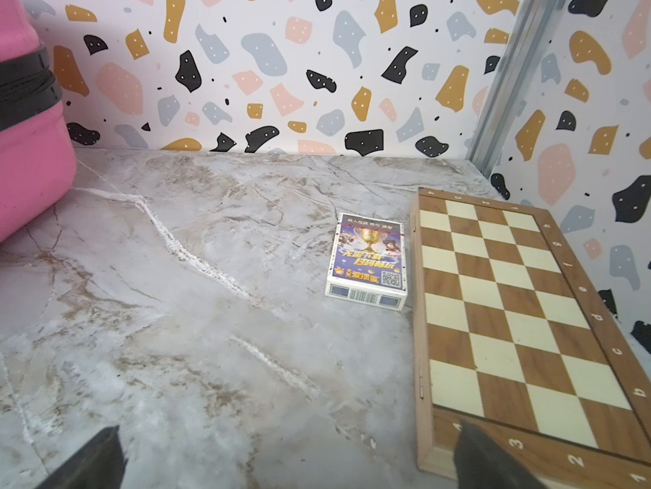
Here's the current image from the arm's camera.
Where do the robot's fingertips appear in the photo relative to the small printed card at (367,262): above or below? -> below
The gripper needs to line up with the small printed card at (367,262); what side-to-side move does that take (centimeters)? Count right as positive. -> 6.0
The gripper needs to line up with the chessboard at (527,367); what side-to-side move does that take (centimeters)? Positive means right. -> 13.2
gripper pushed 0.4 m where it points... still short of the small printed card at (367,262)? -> no
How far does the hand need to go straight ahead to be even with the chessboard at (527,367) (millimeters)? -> 80
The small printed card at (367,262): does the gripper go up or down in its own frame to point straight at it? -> down
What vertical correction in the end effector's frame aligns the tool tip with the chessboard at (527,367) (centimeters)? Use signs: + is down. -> 5.0
